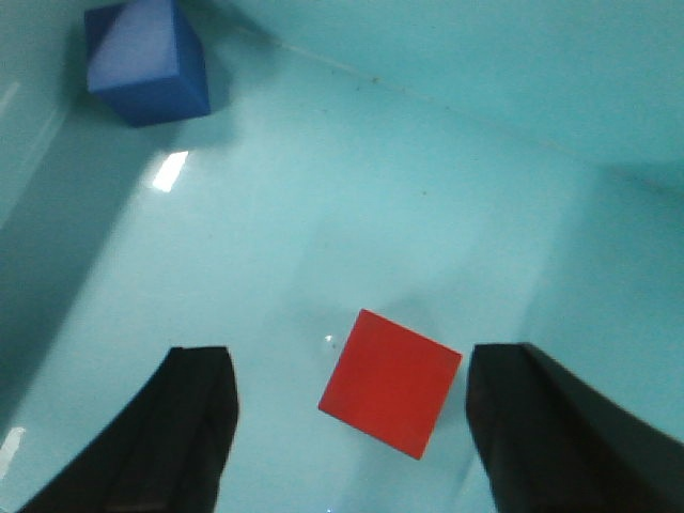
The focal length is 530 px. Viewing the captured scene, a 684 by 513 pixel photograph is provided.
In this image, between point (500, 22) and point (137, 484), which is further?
point (500, 22)

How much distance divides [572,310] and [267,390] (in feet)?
0.406

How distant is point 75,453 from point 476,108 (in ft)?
0.691

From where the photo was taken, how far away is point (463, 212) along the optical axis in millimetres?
218

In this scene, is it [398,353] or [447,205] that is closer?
[398,353]

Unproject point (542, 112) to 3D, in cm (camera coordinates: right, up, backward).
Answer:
(7.4, 4.7, -19.6)

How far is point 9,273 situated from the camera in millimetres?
225

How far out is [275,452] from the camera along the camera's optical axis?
8.12 inches

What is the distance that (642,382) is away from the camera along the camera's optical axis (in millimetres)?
200

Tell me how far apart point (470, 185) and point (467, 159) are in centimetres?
1.1

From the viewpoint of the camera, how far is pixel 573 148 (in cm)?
21.0

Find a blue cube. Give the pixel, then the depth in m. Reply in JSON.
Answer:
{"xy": [145, 59], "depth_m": 0.205}

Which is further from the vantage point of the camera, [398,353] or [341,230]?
[341,230]

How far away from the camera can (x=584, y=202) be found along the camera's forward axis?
21.5cm

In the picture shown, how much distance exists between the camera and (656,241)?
209 mm

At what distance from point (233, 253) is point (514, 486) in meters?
0.162

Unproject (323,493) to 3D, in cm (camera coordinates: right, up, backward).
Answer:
(-0.7, -9.7, -20.2)

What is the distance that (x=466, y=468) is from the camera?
0.199 meters
